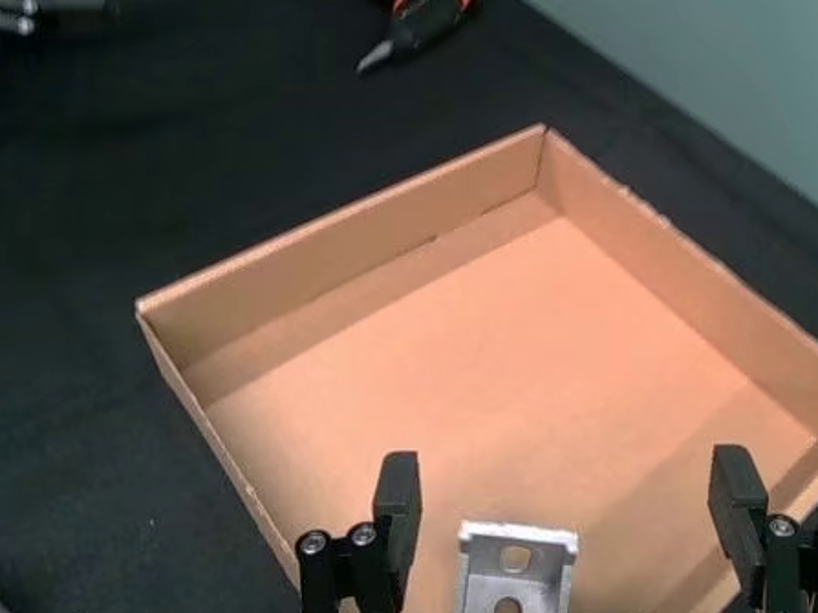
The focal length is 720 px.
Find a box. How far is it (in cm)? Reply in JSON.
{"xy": [502, 319], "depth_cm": 32.2}
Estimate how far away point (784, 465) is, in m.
0.291
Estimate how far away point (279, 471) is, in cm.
25.9
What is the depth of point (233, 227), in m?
0.340
